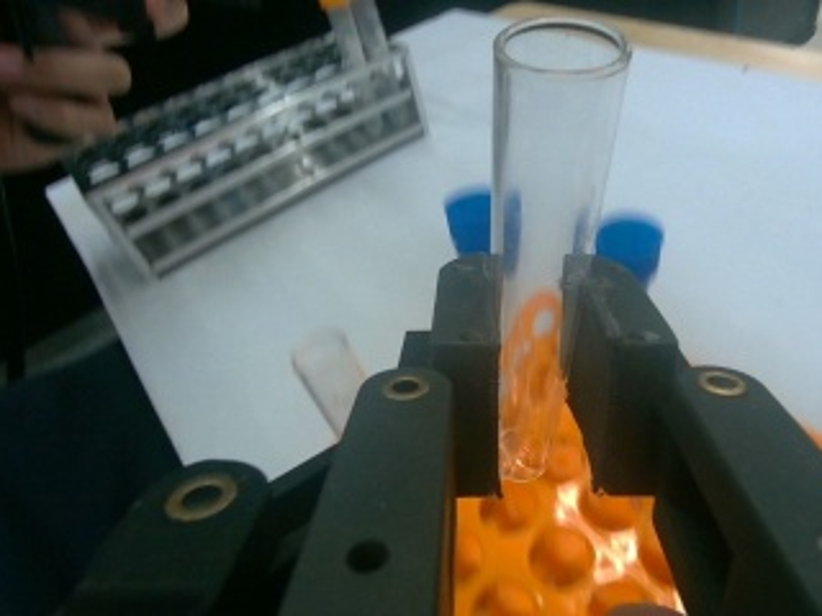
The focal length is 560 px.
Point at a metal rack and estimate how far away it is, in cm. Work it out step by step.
Location: (240, 147)
Opposite edges: (101, 219), (407, 56)
Apparent span = sqrt((407 - 101)**2 + (219 - 56)**2) = 347 px
True span ~ 24.1 cm
Depth = focal length * true span / apparent span = 560 * 24.1 / 347 = 38.9 cm
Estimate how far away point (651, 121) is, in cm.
42.7
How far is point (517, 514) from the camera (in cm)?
17.3
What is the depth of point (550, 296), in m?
0.08
